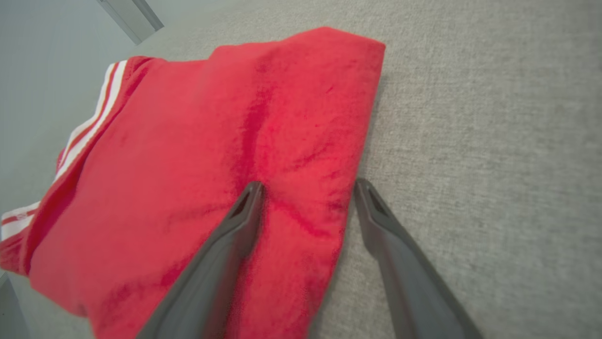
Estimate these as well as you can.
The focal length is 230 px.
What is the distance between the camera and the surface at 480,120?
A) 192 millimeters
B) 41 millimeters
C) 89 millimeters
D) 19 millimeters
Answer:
C)
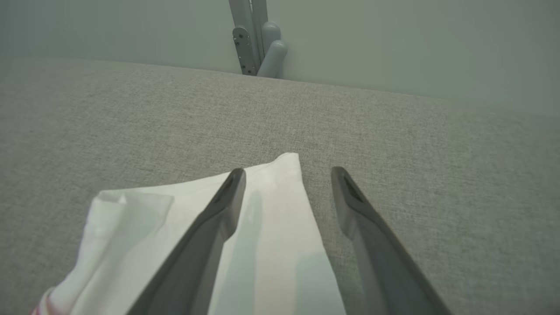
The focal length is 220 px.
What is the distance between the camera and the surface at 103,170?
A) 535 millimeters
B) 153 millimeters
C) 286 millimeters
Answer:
B)
